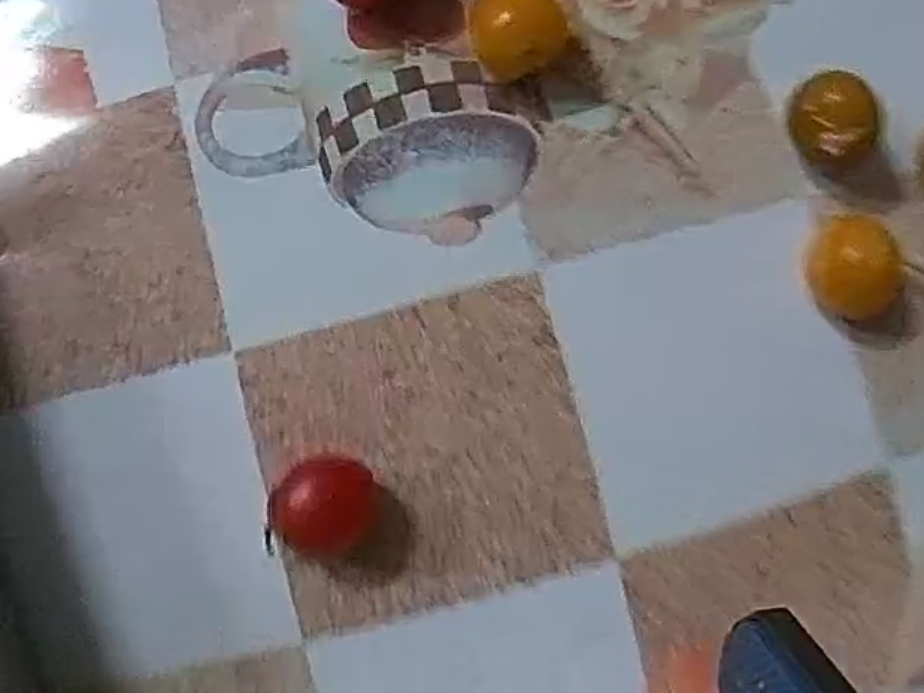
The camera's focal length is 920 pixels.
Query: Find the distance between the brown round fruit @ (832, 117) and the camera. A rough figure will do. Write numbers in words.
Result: One hundred seventy millimetres.
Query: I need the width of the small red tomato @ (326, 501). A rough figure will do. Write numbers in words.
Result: Twenty-one millimetres.
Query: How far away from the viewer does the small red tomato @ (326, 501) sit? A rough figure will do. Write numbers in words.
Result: One hundred seventy-two millimetres.
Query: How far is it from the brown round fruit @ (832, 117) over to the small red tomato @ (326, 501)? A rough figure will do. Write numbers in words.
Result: One hundred thirty-two millimetres.
